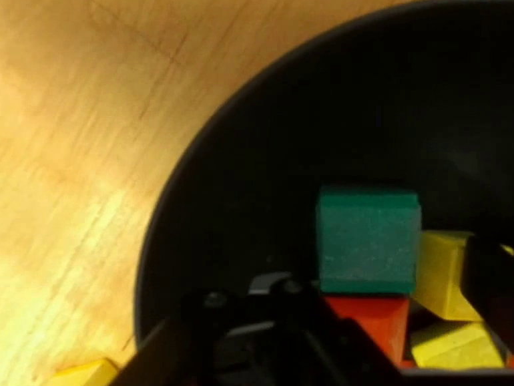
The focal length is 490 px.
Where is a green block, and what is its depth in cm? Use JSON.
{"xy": [370, 218], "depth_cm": 15.8}
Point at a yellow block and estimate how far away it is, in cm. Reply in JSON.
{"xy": [452, 345], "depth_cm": 17.3}
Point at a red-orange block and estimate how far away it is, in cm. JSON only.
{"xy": [378, 313], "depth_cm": 15.9}
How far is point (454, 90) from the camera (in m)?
0.155
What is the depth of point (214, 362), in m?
0.105
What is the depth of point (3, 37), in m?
0.175
